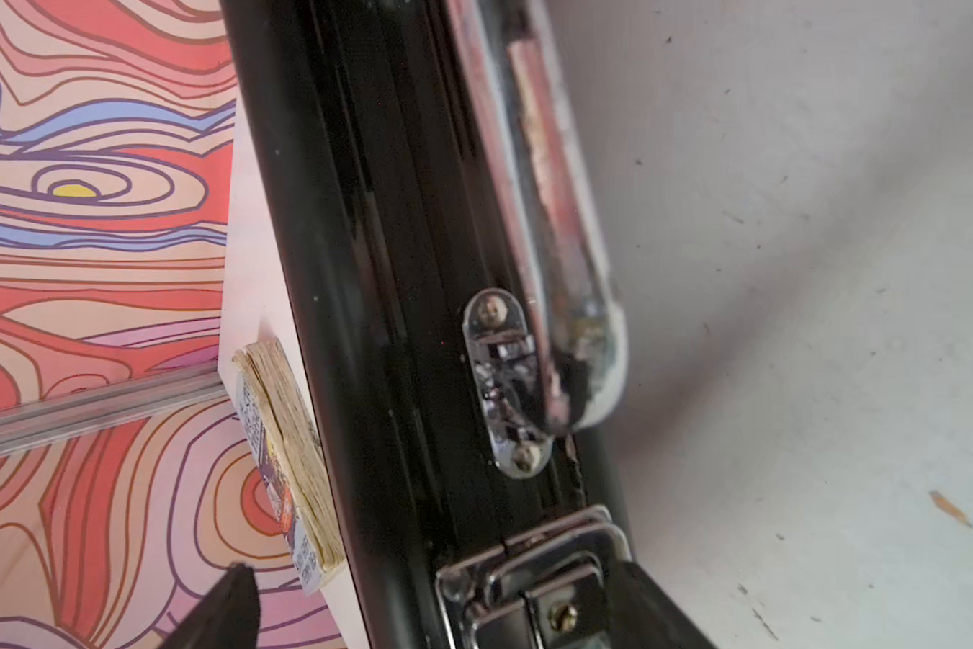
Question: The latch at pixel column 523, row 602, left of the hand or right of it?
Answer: right

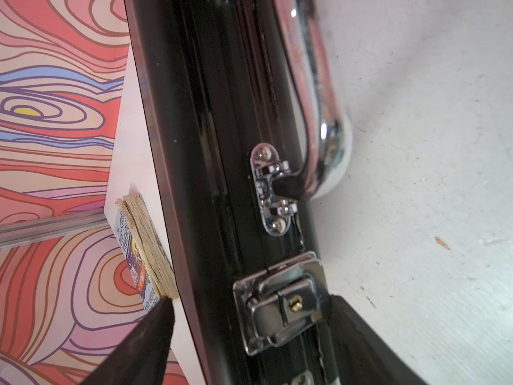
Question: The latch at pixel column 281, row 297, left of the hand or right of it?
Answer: right

